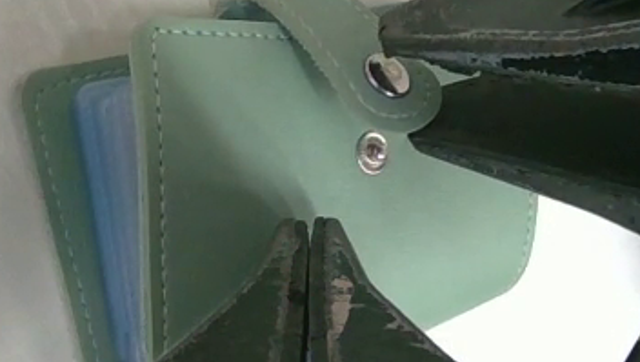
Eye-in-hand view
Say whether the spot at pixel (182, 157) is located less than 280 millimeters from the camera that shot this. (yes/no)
Yes

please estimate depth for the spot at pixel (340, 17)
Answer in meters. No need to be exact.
0.15 meters

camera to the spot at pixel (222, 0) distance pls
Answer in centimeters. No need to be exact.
16 centimeters

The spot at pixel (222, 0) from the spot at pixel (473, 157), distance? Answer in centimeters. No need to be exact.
6 centimeters

